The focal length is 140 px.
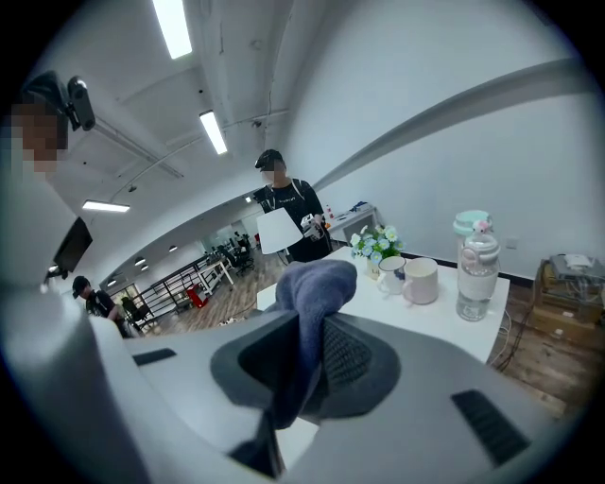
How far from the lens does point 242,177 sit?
370.1 centimetres

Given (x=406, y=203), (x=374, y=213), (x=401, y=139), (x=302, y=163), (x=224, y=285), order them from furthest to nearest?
(x=224, y=285) → (x=302, y=163) → (x=374, y=213) → (x=406, y=203) → (x=401, y=139)

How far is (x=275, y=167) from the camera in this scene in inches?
32.17

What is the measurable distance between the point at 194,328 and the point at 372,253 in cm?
319.5

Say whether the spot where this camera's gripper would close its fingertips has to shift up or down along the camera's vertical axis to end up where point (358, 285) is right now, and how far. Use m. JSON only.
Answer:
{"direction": "down", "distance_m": 0.115}

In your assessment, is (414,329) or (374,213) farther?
(374,213)

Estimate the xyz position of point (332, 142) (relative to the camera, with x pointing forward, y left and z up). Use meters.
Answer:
(1.852, -0.372, 1.441)

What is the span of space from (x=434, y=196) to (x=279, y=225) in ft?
4.893

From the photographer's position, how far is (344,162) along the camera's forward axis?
1.877 metres

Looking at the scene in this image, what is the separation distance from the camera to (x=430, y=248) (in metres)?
1.355

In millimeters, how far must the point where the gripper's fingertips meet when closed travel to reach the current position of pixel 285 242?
531

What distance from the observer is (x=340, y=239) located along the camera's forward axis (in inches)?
122.09

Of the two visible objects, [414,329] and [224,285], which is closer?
[414,329]

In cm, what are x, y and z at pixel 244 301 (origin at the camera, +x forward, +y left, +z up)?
(242.8, 117.6, -115.3)

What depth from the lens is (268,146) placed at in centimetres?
356.6

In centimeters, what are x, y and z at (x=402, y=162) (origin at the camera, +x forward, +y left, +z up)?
(123.2, -100.4, 82.0)

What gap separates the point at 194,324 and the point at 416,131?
14.095 feet

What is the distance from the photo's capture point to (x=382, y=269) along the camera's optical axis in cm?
36.2

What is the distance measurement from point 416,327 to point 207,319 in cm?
316.6

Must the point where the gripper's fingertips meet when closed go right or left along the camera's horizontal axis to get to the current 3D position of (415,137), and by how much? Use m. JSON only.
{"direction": "right", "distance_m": 1.018}

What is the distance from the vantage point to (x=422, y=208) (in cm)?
127.2

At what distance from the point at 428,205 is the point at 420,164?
421mm

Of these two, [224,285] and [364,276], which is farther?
[224,285]

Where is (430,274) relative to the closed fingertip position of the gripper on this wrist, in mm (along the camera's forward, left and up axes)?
(153, -287, -26)

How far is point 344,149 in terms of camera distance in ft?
5.700

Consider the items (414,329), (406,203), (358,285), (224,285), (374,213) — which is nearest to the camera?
(414,329)

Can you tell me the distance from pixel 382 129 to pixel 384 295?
1566 millimetres
